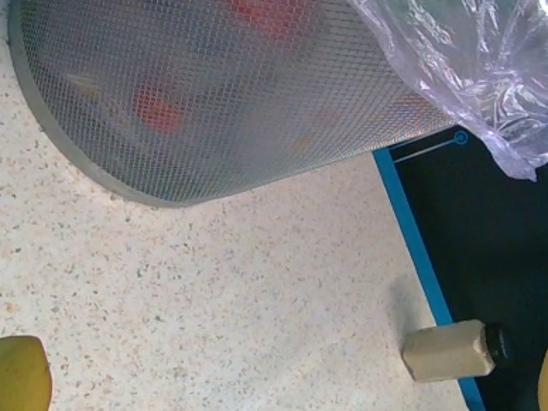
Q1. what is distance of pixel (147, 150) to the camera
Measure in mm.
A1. 317mm

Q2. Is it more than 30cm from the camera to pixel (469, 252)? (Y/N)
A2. Y

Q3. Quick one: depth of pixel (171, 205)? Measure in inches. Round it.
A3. 15in

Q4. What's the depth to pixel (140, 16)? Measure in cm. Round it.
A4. 26cm

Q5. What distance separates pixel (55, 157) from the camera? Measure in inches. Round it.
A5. 13in

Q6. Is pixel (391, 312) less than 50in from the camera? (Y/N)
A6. Y

